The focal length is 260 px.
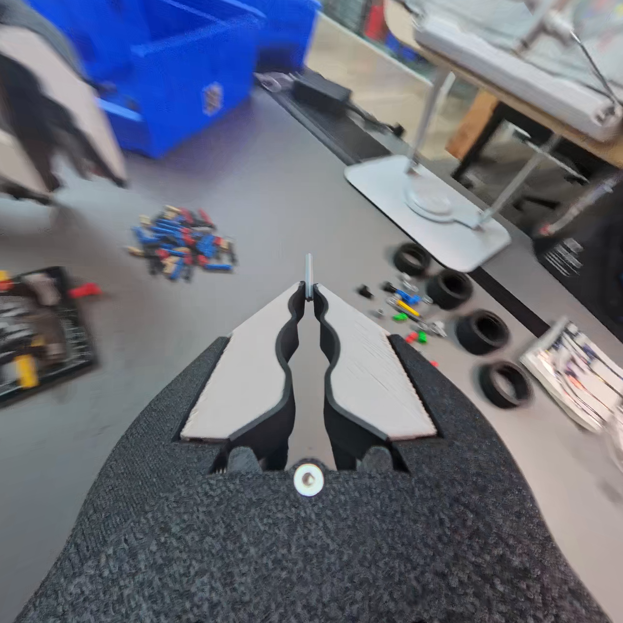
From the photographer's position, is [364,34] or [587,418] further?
[364,34]

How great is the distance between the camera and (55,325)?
7.30 inches

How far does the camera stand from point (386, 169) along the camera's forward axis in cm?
41.2

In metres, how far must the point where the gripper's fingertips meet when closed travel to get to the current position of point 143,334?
0.140

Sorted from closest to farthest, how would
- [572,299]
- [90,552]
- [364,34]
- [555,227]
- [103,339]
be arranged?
[90,552], [103,339], [572,299], [555,227], [364,34]

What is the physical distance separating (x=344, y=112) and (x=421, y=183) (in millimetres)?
240

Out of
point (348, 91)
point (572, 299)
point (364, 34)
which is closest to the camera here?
point (572, 299)

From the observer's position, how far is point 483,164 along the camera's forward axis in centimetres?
226.8

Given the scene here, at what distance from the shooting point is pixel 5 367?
16.9cm

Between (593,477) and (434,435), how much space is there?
272mm

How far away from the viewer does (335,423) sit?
0.072 m

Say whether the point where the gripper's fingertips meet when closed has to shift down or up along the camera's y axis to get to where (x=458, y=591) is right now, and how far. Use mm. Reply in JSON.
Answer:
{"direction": "down", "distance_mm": 56}

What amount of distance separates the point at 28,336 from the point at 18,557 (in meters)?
0.114

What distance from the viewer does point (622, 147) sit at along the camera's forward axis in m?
0.202

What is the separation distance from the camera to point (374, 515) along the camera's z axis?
0.047m

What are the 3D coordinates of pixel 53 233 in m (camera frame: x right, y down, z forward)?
(-0.226, -0.068, 0.229)

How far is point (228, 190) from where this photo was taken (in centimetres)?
31.0

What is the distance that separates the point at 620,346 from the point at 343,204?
37.3 cm

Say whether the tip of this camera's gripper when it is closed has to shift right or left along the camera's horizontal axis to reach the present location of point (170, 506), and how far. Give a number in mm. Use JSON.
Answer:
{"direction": "left", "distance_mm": 26}

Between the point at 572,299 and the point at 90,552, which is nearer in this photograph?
the point at 90,552

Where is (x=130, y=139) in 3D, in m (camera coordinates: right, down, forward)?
(-0.198, -0.189, 0.287)

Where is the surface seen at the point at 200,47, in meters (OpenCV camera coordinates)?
(-0.124, -0.297, 0.293)

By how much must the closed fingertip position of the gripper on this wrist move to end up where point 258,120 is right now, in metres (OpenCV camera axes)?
(-0.085, -0.290, 0.265)

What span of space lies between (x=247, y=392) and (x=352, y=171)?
39.5cm

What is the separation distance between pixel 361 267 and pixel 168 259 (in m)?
0.191

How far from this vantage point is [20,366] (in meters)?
0.156

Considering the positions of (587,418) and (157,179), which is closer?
(587,418)
